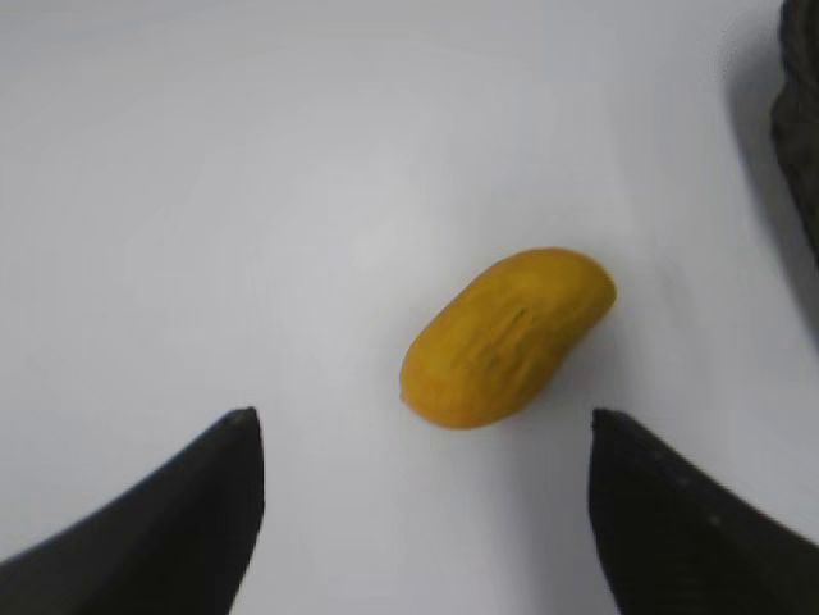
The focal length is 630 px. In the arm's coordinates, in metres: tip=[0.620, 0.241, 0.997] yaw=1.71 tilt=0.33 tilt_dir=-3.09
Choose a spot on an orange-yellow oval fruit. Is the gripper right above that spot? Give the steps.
Orange-yellow oval fruit: pixel (508, 336)
Where the gripper would land: (405, 335)
Offset right in the image ≈ 0.045 m
Offset up in the image ≈ 0.007 m
Image right, in the arm's axes = (cos(yaw), sin(yaw)) = (cos(1.71), sin(1.71)) = (-0.139, 0.990)
Image up, in the arm's axes = (-sin(yaw), cos(yaw)) = (-0.990, -0.139)
Move = offset right × image right + offset up × image up = 0.045 × (-0.139, 0.990) + 0.007 × (-0.990, -0.139) = (-0.013, 0.044) m
Goal = tip + move = (0.620, 0.241) + (-0.013, 0.044) = (0.607, 0.285) m
Distance to move = √((-0.013)² + 0.044²) = 0.046 m
Lined up (within 0.02 m)? 0.046 ≥ 0.02, so no
